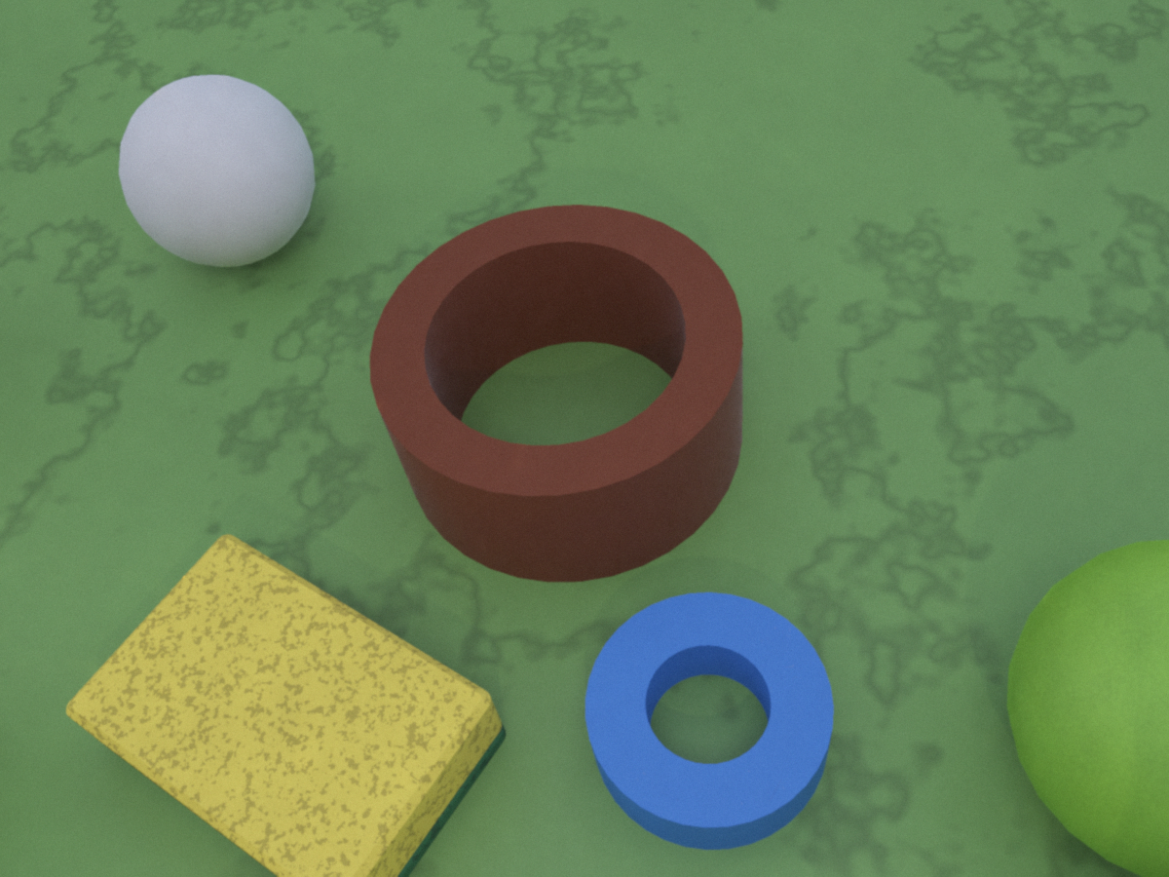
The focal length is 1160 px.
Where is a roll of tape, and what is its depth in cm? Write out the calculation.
Location: (535, 306)
Endpoints: (550, 205), (564, 581)
Span in pixels = √((564 - 550)² + (581 - 205)²) = 376 px
Actual span ≈ 11.8 cm
Distance from the camera = focal length · actual span / span in pixels = 1160 · 11.8 / 376 = 36.4 cm
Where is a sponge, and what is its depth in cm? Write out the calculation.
Location: (291, 720)
Endpoints: (146, 618), (442, 826)
Span in pixels = √((442 - 146)² + (826 - 618)²) = 362 px
Actual span ≈ 10.0 cm
Distance from the camera = focal length · actual span / span in pixels = 1160 · 10.0 / 362 = 32.0 cm
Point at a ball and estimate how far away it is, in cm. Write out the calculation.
Location: (216, 171)
Endpoints: (119, 171), (313, 171)
Span in pixels = 313 - 119 = 194 px
Actual span ≈ 6.4 cm
Distance from the camera = focal length · actual span / span in pixels = 1160 · 6.4 / 194 = 38.3 cm
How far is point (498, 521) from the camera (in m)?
0.319
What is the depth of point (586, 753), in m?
0.312
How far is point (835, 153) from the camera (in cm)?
43.4
